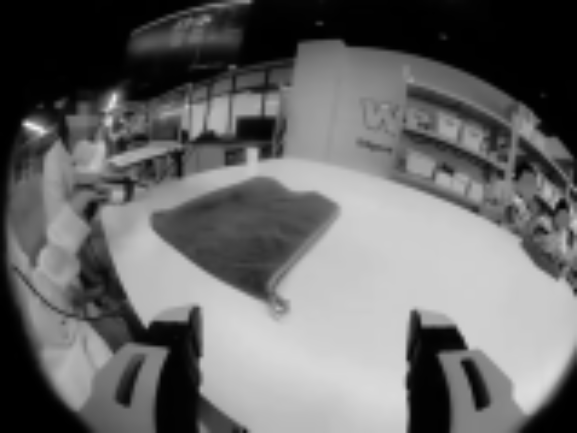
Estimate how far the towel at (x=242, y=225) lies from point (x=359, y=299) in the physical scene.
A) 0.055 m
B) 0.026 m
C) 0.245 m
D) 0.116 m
C) 0.245 m
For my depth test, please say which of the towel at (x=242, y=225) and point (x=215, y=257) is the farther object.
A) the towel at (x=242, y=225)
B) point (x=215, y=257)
A) the towel at (x=242, y=225)
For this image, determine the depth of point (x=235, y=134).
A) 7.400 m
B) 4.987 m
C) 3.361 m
C) 3.361 m
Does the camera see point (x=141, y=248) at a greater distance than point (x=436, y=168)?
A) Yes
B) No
B) No
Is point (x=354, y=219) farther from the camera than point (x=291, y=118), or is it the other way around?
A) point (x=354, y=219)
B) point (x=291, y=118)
B) point (x=291, y=118)
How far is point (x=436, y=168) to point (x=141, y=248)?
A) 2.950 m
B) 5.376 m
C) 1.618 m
A) 2.950 m
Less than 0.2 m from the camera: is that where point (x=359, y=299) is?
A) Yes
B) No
B) No
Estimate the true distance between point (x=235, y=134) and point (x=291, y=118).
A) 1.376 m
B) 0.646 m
A) 1.376 m
